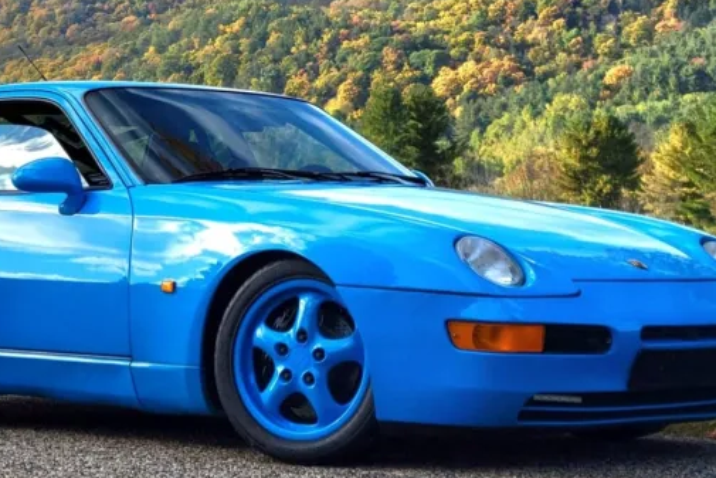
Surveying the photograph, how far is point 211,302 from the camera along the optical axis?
5.53 m

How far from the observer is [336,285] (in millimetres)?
5150

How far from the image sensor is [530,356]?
4.98 meters

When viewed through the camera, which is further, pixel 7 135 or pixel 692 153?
pixel 692 153

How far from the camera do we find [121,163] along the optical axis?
6.03 meters

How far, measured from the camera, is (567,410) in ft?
16.8

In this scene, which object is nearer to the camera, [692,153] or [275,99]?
[275,99]

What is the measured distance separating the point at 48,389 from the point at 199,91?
1.47 m

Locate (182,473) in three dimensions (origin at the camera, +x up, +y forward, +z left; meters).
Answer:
(-0.76, 5.07, 0.57)

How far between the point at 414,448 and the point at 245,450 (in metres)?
0.62

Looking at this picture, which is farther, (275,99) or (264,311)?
(275,99)

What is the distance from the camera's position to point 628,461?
5.55 metres

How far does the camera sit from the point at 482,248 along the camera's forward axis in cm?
512

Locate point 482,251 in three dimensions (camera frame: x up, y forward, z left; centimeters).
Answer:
(-4, 511, -41)

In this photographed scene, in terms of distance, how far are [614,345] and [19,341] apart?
94.5 inches

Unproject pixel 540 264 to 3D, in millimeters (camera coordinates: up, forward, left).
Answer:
(-82, 5103, -595)

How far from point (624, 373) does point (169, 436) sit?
2.00 meters

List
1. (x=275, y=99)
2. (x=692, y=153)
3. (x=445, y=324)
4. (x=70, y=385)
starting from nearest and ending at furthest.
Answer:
1. (x=445, y=324)
2. (x=70, y=385)
3. (x=275, y=99)
4. (x=692, y=153)

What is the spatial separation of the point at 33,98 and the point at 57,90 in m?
0.17

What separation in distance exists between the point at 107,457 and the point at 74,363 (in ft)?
1.95

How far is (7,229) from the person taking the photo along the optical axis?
20.2ft

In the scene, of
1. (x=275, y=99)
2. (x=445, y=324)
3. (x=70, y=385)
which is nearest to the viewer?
(x=445, y=324)

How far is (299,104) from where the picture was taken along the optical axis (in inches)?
283
